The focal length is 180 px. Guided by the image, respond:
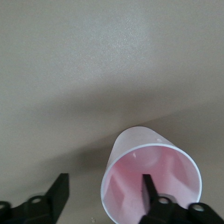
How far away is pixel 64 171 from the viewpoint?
0.217 meters

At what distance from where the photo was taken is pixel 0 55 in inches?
7.50

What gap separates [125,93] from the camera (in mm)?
200

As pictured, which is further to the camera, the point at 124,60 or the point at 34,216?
the point at 124,60

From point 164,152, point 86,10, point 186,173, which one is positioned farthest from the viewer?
point 164,152

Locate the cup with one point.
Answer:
[128,154]

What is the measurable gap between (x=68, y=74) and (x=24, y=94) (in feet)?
0.177

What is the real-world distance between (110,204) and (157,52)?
0.154 meters

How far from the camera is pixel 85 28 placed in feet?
0.611

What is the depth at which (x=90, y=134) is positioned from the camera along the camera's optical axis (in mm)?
208

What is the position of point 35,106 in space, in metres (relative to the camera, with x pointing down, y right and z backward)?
(-0.006, -0.085, -0.201)

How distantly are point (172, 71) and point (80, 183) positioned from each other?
169 millimetres

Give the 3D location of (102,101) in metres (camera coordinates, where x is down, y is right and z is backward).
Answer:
(-0.012, -0.010, -0.201)

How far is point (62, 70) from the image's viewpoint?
0.194 meters

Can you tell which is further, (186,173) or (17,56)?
(17,56)

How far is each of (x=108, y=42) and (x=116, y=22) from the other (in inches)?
0.84

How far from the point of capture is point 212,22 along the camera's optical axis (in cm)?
18.7

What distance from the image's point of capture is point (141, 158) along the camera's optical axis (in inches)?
8.44
